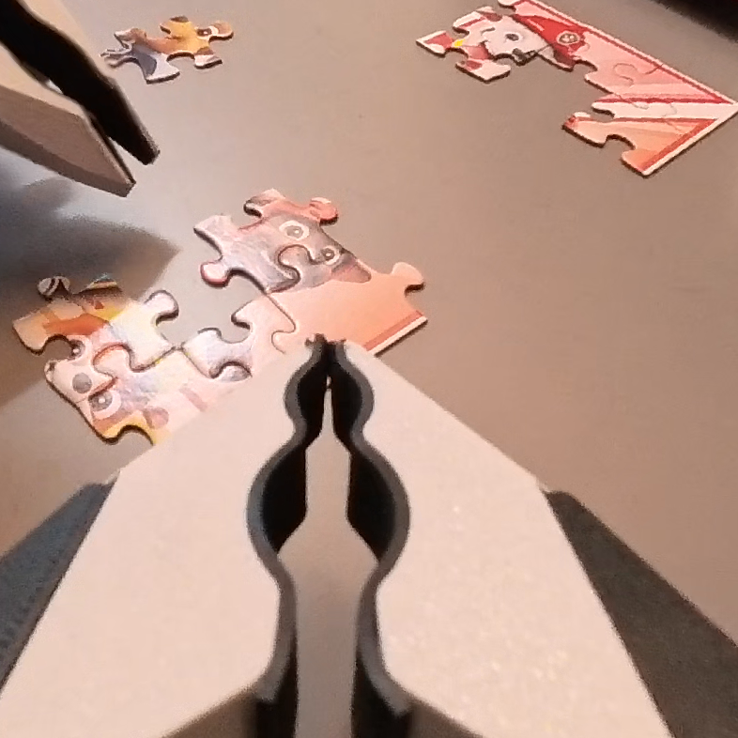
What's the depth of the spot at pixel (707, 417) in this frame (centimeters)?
21.9 centimeters.
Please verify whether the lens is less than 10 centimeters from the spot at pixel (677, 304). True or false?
False.
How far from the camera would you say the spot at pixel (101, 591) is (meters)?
0.078 meters.
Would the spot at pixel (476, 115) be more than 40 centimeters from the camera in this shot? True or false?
False.
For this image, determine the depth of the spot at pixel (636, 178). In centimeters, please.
28.4 centimeters.
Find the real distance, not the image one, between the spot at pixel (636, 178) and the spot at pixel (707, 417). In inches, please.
4.1 inches.
